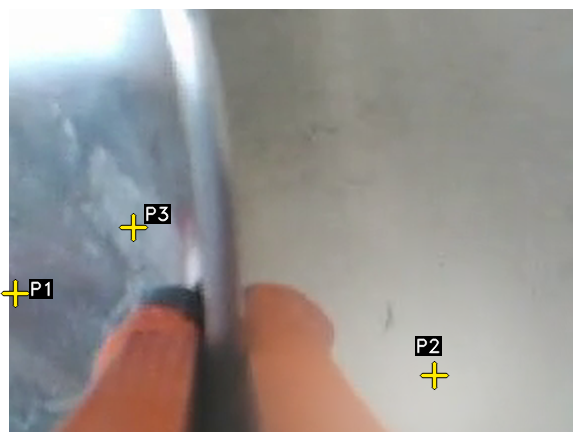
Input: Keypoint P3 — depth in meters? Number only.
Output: 0.139
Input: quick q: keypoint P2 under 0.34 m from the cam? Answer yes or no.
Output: yes
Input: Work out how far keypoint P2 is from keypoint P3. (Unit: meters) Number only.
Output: 0.053
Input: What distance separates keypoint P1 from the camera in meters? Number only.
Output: 0.157
